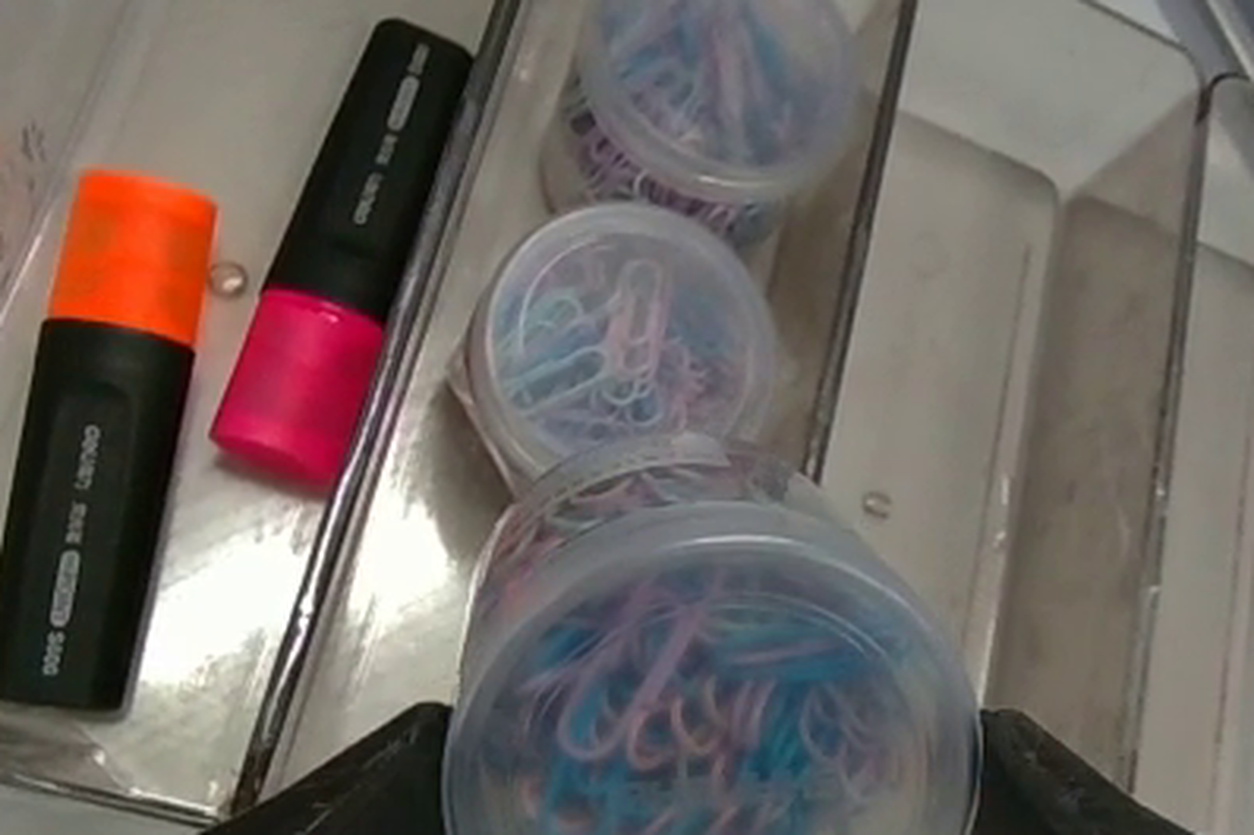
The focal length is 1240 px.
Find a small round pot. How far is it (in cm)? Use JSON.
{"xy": [713, 751], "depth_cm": 13.7}
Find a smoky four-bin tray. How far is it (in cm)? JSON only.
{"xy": [1138, 455], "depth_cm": 27.7}
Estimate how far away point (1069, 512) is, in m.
0.300
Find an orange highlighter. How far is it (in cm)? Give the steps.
Location: (102, 439)
Opposite edges: (50, 704), (147, 177)
Span in pixels = √((147 − 50)² + (704 − 177)²) = 536 px
Physical span ≈ 10.5 cm
Distance = focal length × physical span ÷ span in pixels = 1240 × 10.5 ÷ 536 = 24.3 cm
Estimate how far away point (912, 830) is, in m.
0.141
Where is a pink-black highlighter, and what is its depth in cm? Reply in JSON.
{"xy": [345, 250], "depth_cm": 25.5}
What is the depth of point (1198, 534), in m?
0.343
